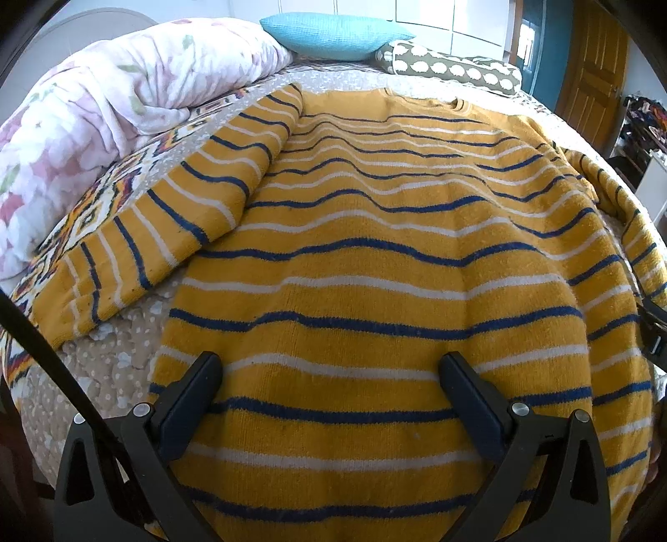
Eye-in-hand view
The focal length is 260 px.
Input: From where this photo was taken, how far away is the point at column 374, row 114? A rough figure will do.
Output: About 0.26 m from the camera.
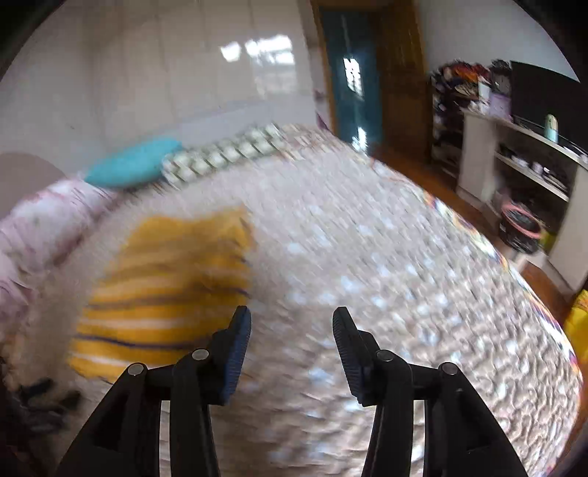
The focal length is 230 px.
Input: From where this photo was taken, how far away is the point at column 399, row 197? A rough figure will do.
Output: About 0.34 m from the camera.
